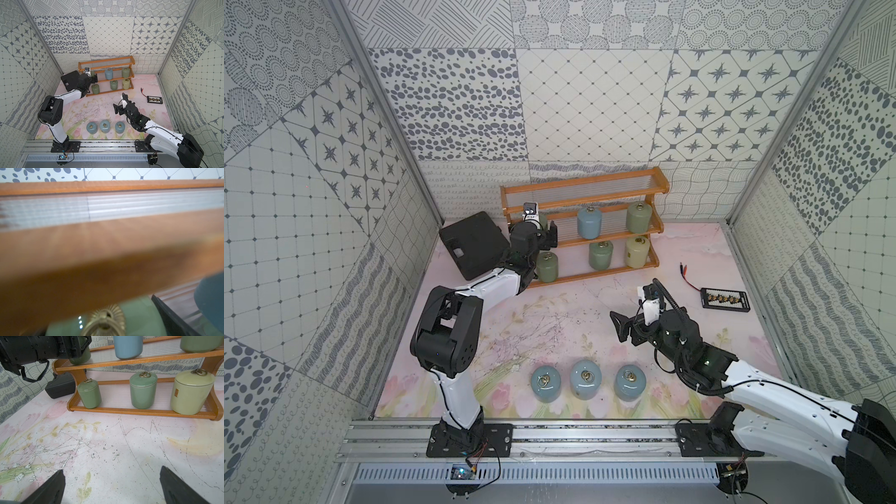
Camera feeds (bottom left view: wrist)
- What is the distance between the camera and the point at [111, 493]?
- ~0.228 m
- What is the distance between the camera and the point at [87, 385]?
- ~0.331 m
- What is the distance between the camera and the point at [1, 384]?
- ~0.485 m
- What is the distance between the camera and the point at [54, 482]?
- ~0.082 m
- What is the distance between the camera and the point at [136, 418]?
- ~0.339 m
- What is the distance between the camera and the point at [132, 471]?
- ~0.245 m
